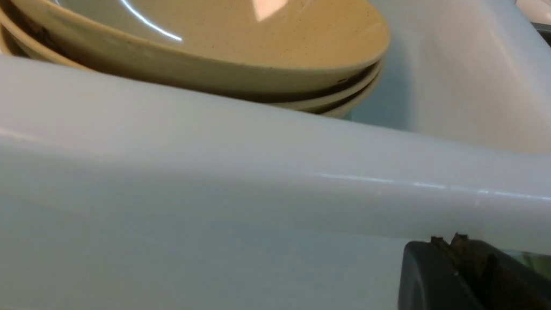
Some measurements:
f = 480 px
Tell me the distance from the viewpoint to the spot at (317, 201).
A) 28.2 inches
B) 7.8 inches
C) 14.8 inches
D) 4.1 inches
D

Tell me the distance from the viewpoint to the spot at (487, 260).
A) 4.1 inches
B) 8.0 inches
A

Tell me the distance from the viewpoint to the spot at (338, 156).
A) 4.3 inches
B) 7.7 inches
A

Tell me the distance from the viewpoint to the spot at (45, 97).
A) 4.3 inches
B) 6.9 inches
A

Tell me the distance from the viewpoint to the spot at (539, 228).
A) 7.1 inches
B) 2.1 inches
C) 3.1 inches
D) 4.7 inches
D

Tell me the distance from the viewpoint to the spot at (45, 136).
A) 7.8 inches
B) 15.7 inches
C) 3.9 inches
C

